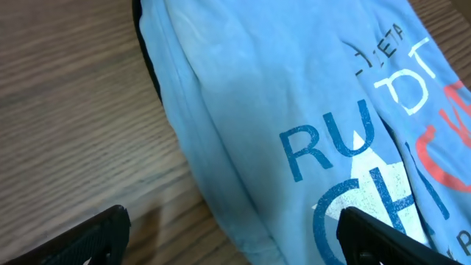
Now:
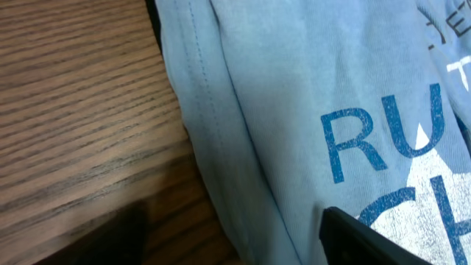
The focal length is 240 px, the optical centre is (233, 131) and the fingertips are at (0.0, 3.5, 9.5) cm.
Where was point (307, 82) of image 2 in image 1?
[266, 112]
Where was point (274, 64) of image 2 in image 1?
[240, 102]
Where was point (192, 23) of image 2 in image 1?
[180, 83]
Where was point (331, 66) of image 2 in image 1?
[283, 98]
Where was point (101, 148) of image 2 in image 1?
[129, 174]
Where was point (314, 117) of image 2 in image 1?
[274, 135]
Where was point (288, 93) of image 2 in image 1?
[252, 121]
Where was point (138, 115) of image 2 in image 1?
[151, 149]
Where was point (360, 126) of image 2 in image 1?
[309, 138]
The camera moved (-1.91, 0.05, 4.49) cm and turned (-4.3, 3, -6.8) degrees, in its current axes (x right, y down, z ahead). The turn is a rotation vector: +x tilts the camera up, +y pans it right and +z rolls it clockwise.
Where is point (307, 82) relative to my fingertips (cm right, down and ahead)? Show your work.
Same point in image 1: (266, 112)
Lens distortion: small
Without the rotation = (266, 112) rotated by (4.3, -3, 6.8) degrees = (257, 97)
Disparity in x = 257 − 307 = -50 px
Pixels from centre = 257 − 233 = 24 px
Depth = (focal length × move right − pixels from centre × move ahead) ÷ disparity = (240 × (-1.91) − 24 × 4.49) ÷ (-50) = (-458.4 − 107.76) ÷ (-50) = -566.16 ÷ (-50) = 11.3 cm
Right of the camera = (x − centre x) × depth ÷ focal length = (307 − 233) × 11.3 ÷ 240 = 3.5 cm
Down from the camera = (y − centre y) × depth ÷ focal length = (82 − 131) × 11.3 ÷ 240 = -2.3 cm
From the fingertips = (right, down, depth) − fingertips = (3.5, -2.3, 11.3) − (0.0, 3.5, 9.5) = (3.5, -5.8, 1.8) cm
Would closing now pinch that exact spot? no
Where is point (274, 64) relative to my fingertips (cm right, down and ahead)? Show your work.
Same point in image 1: (240, 102)
Lens distortion: small
Without the rotation = (240, 102) rotated by (4.3, -3, 6.8) degrees = (232, 84)
Disparity in x = 232 − 274 = -42 px
Pixels from centre = 232 − 233 = -1 px
Depth = (focal length × move right − pixels from centre × move ahead) ÷ disparity = (240 × (-1.91) − (-1) × 4.49) ÷ (-42) = (-458.4 − (-4.49)) ÷ (-42) = -453.91 ÷ (-42) = 10.8 cm
Right of the camera = (x − centre x) × depth ÷ focal length = (274 − 233) × 10.8 ÷ 240 = 1.8 cm
Down from the camera = (y − centre y) × depth ÷ focal length = (64 − 131) × 10.8 ÷ 240 = -3.0 cm
From the fingertips = (right, down, depth) − fingertips = (1.8, -3.0, 10.8) − (0.0, 3.5, 9.5) = (1.8, -6.5, 1.3) cm
Would closing now pinch that exact spot? no
